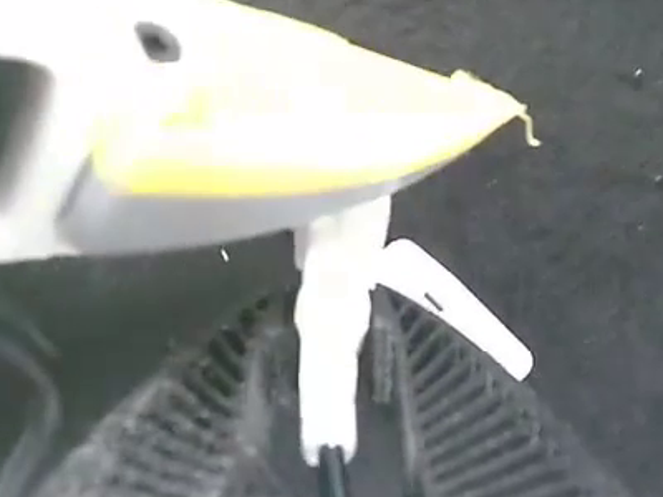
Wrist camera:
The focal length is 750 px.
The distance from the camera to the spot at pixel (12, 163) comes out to 71 mm.
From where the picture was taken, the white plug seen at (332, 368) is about 118 mm away.
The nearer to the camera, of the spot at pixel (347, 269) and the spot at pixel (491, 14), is the spot at pixel (347, 269).
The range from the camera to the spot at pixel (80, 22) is 70 mm.
